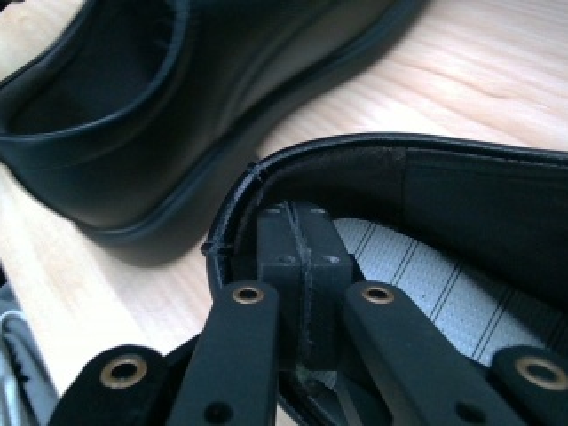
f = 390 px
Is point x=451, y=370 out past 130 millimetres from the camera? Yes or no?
No
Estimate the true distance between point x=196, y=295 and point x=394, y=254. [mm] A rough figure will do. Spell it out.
Ninety-seven millimetres
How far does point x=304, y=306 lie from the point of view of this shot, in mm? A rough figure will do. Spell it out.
Eighty-two millimetres
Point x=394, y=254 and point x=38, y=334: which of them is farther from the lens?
Point x=38, y=334
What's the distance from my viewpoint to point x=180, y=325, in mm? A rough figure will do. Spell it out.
One hundred eighty-eight millimetres
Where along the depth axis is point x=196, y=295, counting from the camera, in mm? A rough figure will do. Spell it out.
One hundred ninety-one millimetres
